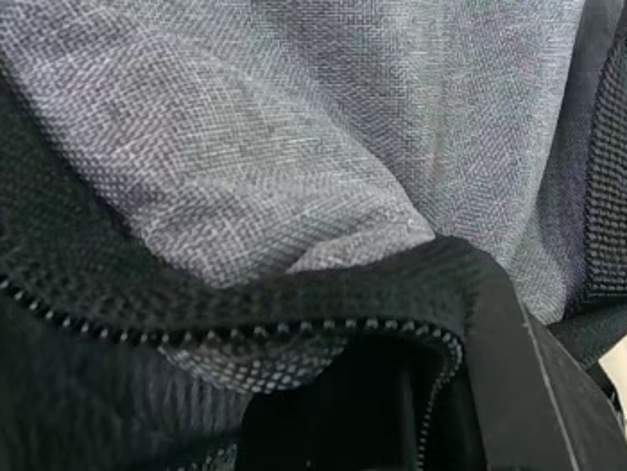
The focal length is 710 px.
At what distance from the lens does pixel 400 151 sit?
103mm

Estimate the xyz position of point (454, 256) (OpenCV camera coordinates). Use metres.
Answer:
(0.015, 0.002, 0.077)

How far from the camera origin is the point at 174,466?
0.08 metres

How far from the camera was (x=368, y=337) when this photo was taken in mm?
66

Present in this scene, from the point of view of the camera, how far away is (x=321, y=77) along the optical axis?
0.10 metres

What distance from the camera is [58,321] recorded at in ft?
0.22

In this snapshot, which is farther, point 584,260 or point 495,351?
point 584,260

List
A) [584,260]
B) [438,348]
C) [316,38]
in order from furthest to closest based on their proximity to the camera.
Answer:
[584,260]
[316,38]
[438,348]

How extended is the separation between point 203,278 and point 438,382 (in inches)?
0.99

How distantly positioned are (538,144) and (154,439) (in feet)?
0.26

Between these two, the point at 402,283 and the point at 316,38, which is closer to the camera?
the point at 402,283

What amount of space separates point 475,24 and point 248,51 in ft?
0.15

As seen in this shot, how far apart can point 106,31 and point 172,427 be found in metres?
0.04

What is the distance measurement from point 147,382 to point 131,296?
0.01m

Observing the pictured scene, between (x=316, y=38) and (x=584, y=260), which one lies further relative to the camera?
(x=584, y=260)

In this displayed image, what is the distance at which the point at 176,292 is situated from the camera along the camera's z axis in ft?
0.23

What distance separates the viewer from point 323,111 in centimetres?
9.5

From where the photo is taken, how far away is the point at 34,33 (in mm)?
76

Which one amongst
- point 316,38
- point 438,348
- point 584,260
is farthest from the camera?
point 584,260

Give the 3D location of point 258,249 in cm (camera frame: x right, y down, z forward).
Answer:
(-0.6, 0.1, 7.3)

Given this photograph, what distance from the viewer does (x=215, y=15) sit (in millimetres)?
87

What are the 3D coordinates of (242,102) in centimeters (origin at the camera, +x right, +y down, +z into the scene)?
(-0.8, -1.5, 8.1)
